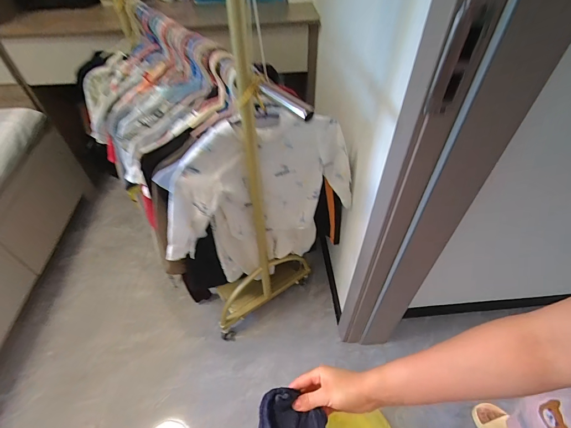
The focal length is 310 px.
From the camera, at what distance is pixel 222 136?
0.610 m

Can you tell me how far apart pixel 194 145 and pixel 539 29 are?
553 mm

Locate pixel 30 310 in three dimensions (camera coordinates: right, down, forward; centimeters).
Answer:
(-91.5, 34.6, 111.1)

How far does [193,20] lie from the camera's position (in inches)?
43.47

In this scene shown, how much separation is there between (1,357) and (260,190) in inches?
41.08

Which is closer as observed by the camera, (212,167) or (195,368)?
(212,167)

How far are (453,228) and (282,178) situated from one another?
0.383 m

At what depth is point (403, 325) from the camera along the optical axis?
1.070 metres

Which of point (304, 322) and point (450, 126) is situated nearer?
point (450, 126)

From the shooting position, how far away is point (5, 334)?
1.019 meters

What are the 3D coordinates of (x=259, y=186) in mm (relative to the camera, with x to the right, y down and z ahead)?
(-62, -67, 743)

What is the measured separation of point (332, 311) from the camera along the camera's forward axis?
1.118m

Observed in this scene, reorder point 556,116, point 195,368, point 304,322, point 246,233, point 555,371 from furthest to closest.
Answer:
point 304,322 → point 195,368 → point 246,233 → point 556,116 → point 555,371

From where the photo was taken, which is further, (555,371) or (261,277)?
(261,277)

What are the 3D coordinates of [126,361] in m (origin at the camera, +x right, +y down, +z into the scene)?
(-0.513, 0.477, 1.000)

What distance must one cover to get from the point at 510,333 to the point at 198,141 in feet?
1.922

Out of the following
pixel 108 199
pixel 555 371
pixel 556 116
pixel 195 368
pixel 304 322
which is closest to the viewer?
pixel 555 371

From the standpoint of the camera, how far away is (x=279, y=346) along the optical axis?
105.6cm

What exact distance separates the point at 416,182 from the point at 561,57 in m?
0.233

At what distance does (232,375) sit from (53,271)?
842 millimetres

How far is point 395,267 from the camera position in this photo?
0.704 meters

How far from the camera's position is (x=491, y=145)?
0.460 meters

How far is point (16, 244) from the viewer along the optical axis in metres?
1.069
